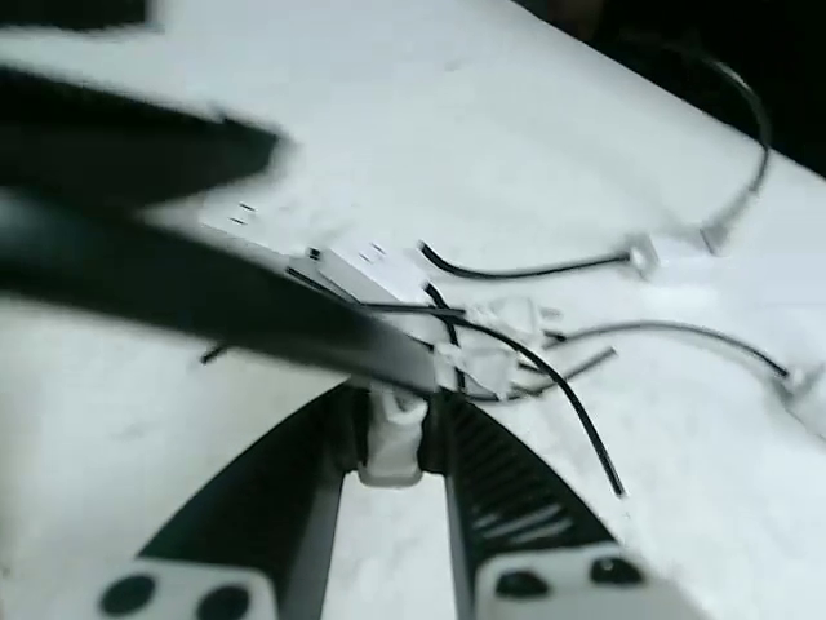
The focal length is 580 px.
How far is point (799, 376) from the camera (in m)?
0.289
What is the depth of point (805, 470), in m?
0.271
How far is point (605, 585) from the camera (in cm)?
7.3
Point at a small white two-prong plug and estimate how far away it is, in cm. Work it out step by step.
Pixel: (390, 452)
Edge pixels: (368, 435), (420, 444)
Span in pixels = sqrt((420 - 368)^2 + (444 - 435)^2) = 53 px
True span ≈ 1.1 cm
Distance = focal length * true span / span in pixels = 580 * 1.1 / 53 = 12.0 cm
